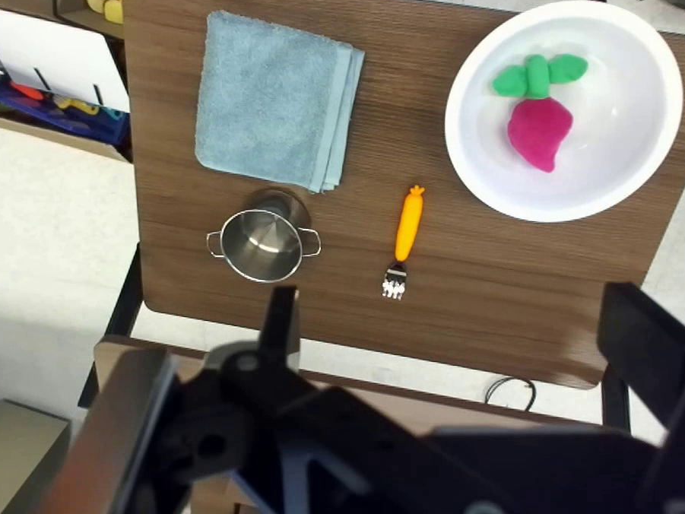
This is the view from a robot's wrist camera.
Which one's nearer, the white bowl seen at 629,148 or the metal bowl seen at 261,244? white bowl
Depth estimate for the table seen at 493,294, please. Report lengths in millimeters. 700
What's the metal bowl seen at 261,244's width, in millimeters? 109
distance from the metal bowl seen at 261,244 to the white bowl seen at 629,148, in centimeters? 42.2
